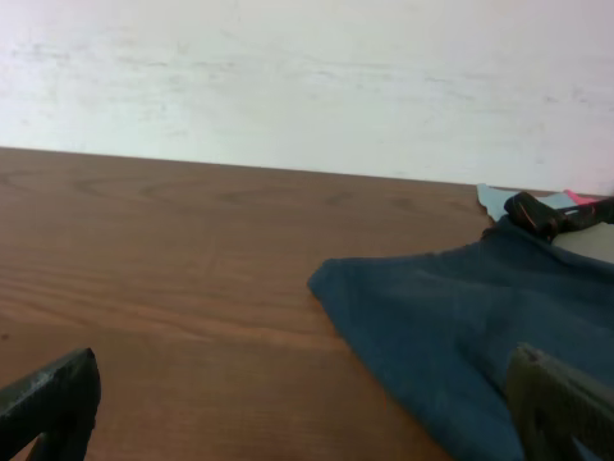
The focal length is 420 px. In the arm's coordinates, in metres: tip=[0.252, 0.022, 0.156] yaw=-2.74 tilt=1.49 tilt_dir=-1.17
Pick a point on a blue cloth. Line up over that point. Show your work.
Blue cloth: pixel (434, 314)
Going straight down, the gripper lands: below the picture
Gap right in the picture ≈ 0.110 m
Gap up in the picture ≈ 0.187 m
Picture right, in the arm's axes = (cos(yaw), sin(yaw)) = (cos(-2.74), sin(-2.74)) = (-0.920, -0.391)
Picture up, in the arm's axes = (-sin(yaw), cos(yaw)) = (0.391, -0.920)
Move = gap right * picture right + gap up * picture up = 0.110 * (-0.920, -0.391) + 0.187 * (0.391, -0.920) = (-0.028, -0.215) m
Target = tip + move = (0.252, 0.022) + (-0.028, -0.215) = (0.224, -0.193) m
Length of the move = sqrt((-0.028)^2 + (-0.215)^2) = 0.217 m
Lined up before moving (within 0.02 m)? 0.217 >= 0.02, so no
